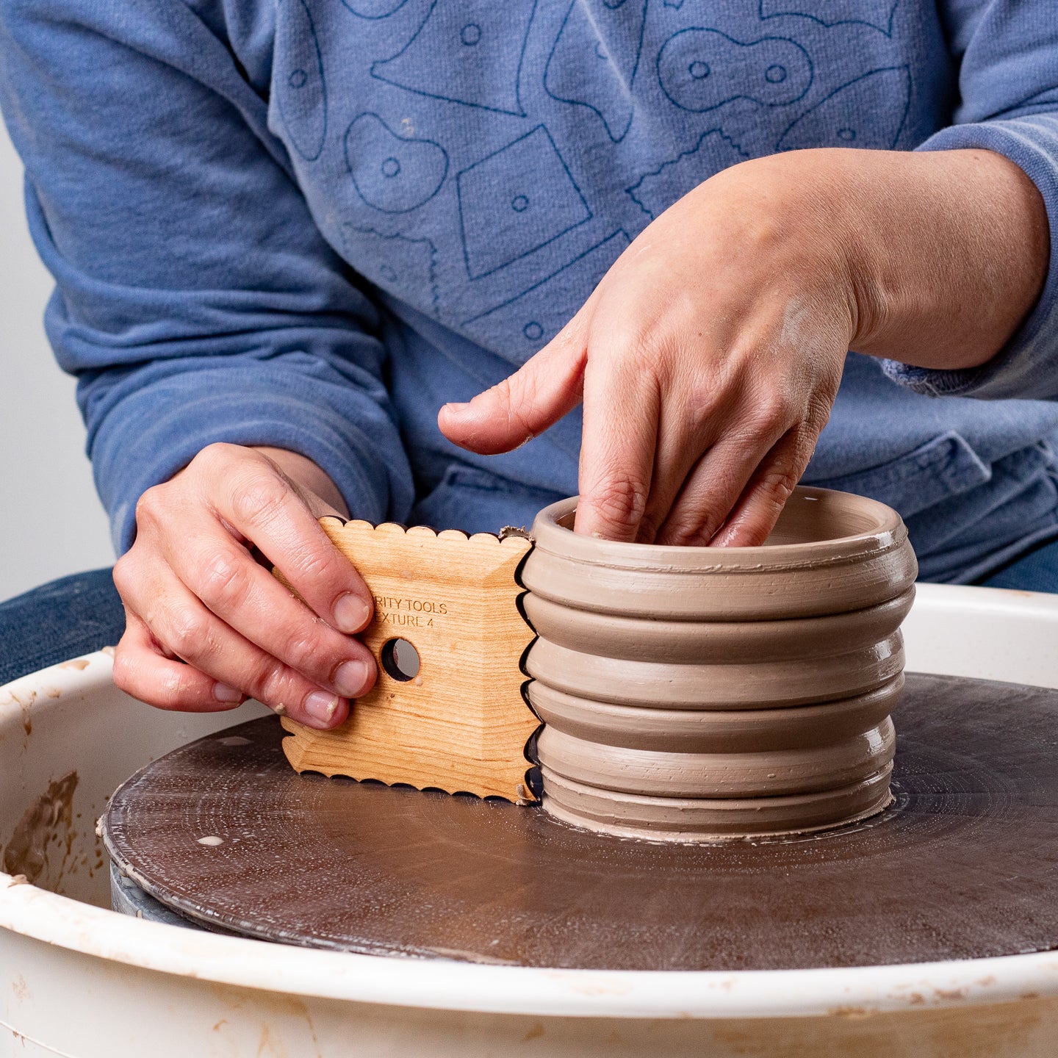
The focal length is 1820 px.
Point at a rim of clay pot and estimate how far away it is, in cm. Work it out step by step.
Pixel: (757, 559)
Edges: (538, 546), (904, 530)
Apparent size = √((904 − 538)² + (546 − 530)²) = 366 px
Physical size ≈ 10.5 cm
Depth = focal length × physical size / apparent size = 1820 × 10.5 / 366 = 52.2 cm
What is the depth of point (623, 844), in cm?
53.2
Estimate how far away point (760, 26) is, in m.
0.757
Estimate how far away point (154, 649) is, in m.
0.655
